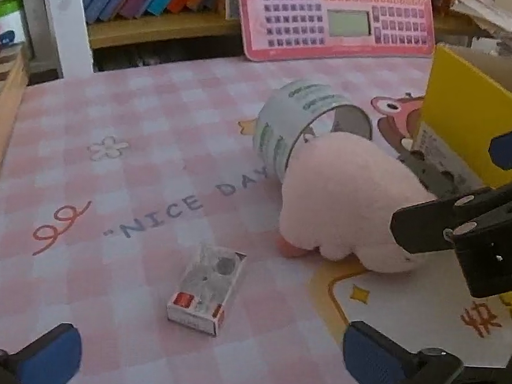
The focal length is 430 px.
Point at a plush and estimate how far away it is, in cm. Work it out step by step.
Position in the image: (345, 188)
Opposite edges: (347, 255), (367, 139)
Size in the image = √((367 − 347)² + (255 − 139)²) = 118 px
Real size ≈ 7.4 cm
Distance from the camera = focal length × real size ÷ size in the image = 430 × 7.4 ÷ 118 = 27.0 cm
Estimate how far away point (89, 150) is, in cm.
38.7
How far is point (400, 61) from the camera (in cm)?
55.9
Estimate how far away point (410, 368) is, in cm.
9.3
